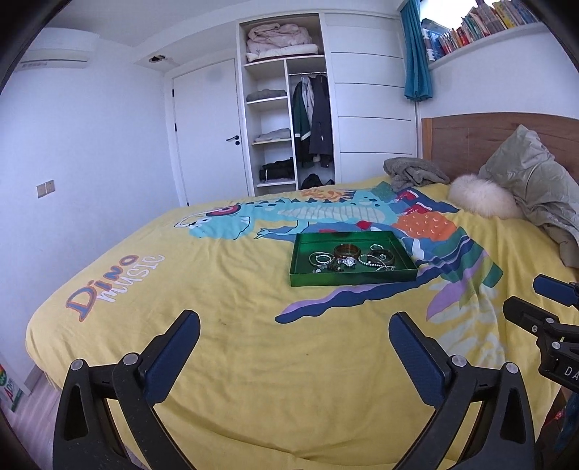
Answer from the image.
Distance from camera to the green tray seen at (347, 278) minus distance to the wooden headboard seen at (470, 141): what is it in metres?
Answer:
about -0.324m
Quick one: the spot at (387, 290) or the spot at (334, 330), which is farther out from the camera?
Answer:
the spot at (387, 290)
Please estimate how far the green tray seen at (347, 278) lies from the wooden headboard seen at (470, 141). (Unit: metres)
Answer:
about 1.082m
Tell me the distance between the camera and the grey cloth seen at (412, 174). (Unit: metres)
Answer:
about 0.931m
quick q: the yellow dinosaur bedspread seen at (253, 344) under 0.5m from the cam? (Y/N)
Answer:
Y
